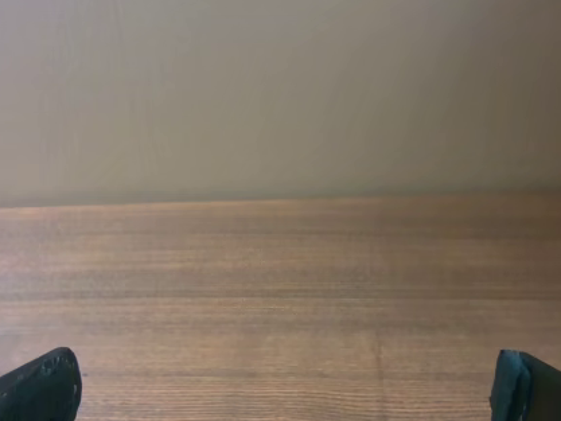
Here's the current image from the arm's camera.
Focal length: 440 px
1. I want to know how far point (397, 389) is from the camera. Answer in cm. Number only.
31.4
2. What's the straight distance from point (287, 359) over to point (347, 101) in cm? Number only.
37.1
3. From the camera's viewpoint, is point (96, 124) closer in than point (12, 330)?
no
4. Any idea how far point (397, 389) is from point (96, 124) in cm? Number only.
51.8
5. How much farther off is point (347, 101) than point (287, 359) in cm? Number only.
24.4
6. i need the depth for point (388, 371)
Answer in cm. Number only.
32.9
